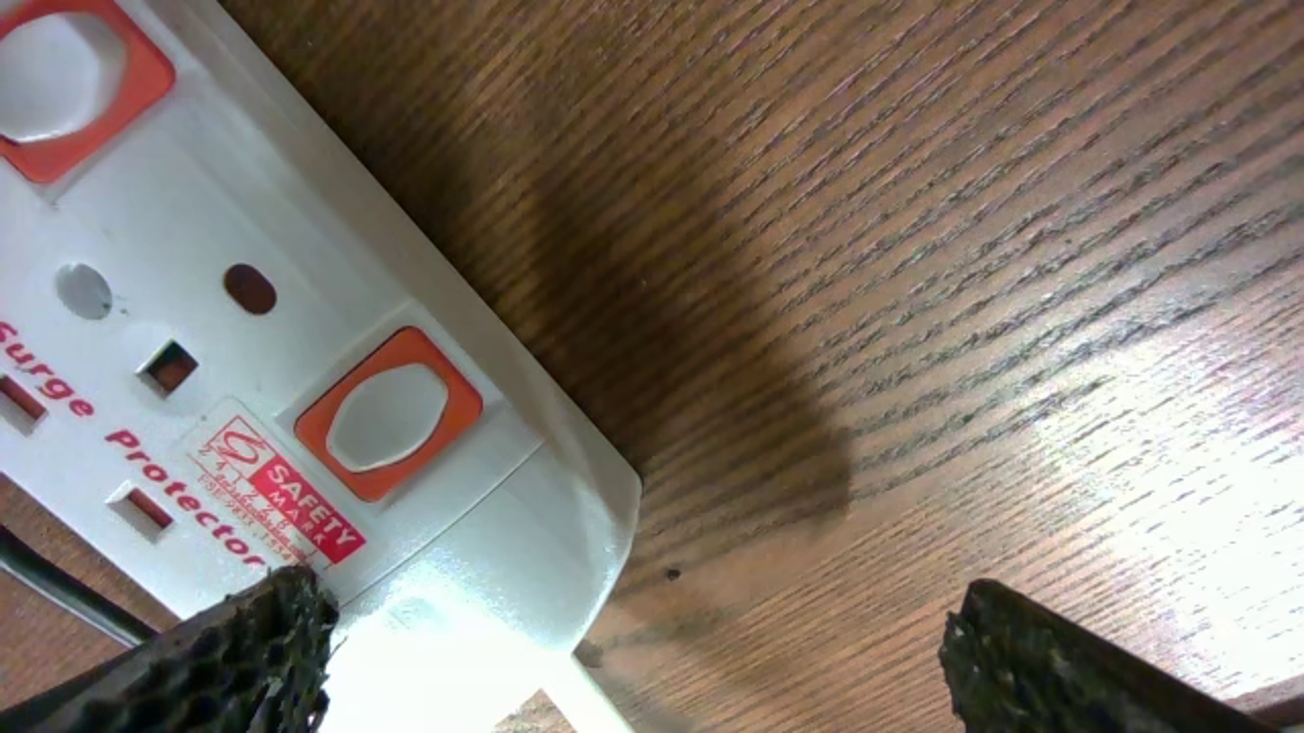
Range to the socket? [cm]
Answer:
9 cm.
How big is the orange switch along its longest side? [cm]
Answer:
2 cm.
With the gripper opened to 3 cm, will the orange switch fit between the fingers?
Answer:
Yes.
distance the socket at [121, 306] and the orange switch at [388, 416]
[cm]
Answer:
4 cm.
